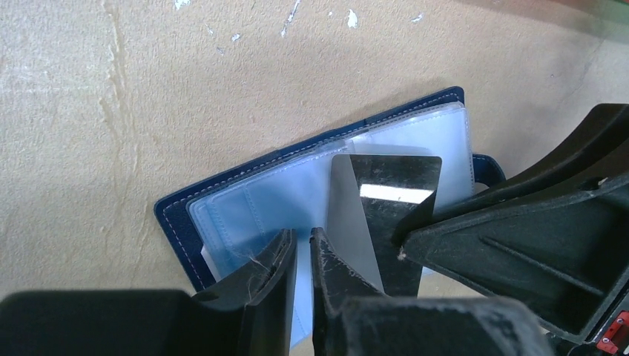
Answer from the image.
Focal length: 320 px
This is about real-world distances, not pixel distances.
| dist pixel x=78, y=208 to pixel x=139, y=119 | 41 mm |
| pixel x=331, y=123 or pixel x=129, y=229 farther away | pixel x=331, y=123 |
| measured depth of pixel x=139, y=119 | 119 mm |
